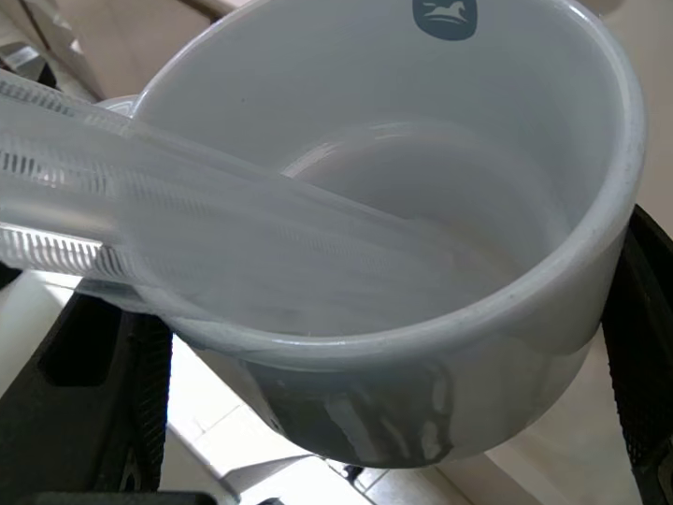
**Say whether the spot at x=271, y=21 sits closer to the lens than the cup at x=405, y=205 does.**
yes

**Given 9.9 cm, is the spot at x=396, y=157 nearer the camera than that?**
no

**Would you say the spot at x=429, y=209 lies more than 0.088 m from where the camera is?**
yes

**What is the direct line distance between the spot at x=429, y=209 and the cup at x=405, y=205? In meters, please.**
That's roughly 0.005 m.

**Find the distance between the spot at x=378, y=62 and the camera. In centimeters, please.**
Close to 11.8 cm.

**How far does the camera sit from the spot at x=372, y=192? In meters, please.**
The camera is 0.133 m from the spot at x=372, y=192.

